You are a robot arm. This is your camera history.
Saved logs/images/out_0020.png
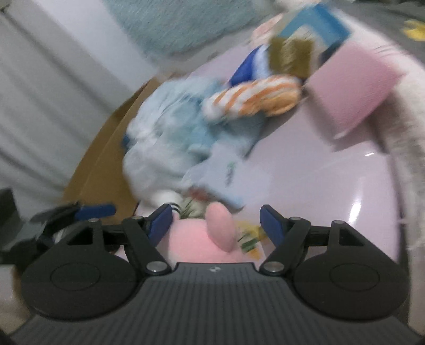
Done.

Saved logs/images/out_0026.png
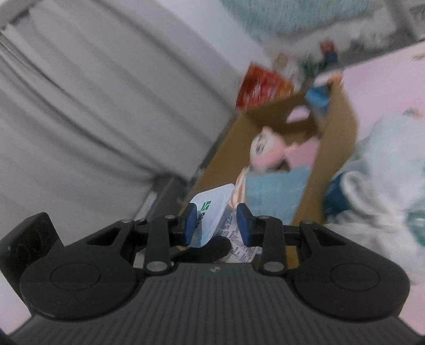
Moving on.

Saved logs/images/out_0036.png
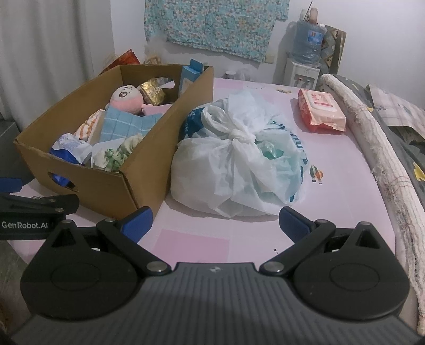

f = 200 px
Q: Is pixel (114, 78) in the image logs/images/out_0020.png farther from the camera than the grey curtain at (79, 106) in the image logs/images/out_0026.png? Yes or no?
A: Yes
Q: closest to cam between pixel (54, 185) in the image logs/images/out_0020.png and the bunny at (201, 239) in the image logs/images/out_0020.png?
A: The bunny at (201, 239) in the image logs/images/out_0020.png
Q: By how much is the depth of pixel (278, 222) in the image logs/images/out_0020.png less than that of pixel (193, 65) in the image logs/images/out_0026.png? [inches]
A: 54.0 in
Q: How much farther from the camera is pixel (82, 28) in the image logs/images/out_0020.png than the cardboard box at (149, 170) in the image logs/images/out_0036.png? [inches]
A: 38.8 in
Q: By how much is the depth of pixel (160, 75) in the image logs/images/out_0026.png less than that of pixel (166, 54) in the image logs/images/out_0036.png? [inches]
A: 11.4 in
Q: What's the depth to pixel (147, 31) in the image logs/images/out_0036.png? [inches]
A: 60.7 in
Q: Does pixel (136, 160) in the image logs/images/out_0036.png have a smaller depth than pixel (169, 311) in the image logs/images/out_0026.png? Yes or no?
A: No
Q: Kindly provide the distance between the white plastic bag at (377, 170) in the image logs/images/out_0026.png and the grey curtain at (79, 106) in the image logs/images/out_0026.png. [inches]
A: 60.1 in
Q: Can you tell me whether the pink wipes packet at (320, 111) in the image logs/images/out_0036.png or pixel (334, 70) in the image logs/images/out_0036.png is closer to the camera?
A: The pink wipes packet at (320, 111) in the image logs/images/out_0036.png
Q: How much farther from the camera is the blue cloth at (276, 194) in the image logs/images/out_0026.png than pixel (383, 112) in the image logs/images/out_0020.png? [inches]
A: 9.5 in
